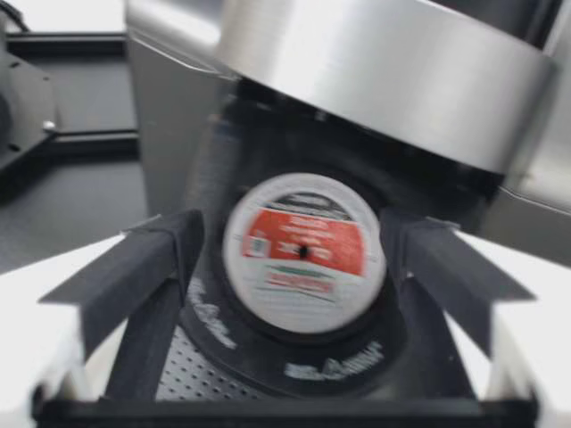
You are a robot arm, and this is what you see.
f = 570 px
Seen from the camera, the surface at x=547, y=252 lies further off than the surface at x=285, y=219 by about fifty-seven millimetres.
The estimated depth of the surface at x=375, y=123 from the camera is one hundred forty millimetres.
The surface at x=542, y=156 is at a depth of two hundred twenty-one millimetres.
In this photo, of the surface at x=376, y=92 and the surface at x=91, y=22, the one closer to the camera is the surface at x=376, y=92.
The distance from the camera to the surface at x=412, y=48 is one hundred thirty-four millimetres.
